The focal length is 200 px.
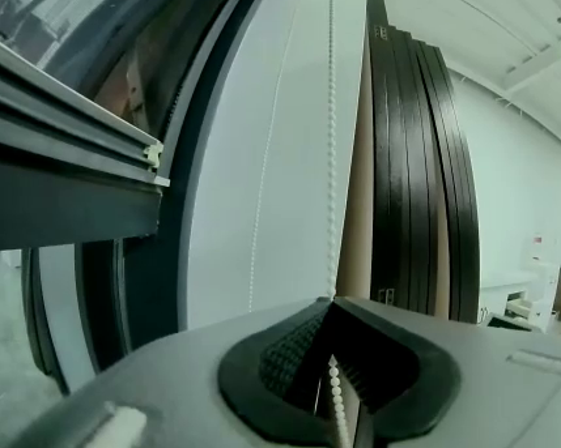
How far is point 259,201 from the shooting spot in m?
0.312

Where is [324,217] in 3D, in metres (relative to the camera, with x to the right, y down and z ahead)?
(0.070, -0.010, 0.308)

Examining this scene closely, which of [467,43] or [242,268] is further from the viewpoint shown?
[467,43]

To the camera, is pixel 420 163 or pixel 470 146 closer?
pixel 420 163

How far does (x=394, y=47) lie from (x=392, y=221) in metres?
0.601

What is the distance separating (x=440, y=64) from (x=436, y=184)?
1.565 ft

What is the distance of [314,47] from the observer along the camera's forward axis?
0.293 metres

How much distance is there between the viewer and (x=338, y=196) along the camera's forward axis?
0.303 metres

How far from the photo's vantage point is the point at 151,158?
0.239 m

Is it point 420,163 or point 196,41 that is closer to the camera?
point 196,41

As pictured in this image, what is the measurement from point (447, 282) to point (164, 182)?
2.307 feet

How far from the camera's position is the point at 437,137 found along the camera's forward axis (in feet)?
1.408

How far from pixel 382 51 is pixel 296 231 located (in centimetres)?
47.9

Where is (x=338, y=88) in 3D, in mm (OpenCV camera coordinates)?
(94, -245, 295)

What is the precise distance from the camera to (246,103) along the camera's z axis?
308 millimetres

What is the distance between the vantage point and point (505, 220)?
1149mm

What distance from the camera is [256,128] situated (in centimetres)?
30.8
